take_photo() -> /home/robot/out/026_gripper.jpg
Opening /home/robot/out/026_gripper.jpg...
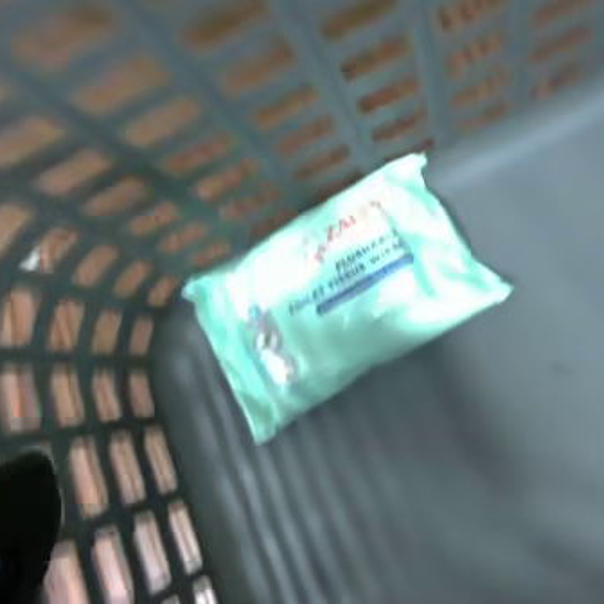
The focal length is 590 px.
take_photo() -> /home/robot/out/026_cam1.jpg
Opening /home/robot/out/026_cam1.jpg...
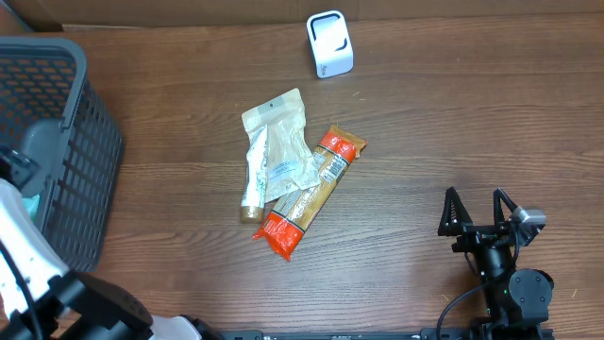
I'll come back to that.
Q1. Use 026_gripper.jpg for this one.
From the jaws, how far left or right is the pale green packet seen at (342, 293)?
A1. Left 0.3 inches

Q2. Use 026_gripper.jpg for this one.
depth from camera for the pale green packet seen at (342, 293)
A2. 10.5 inches

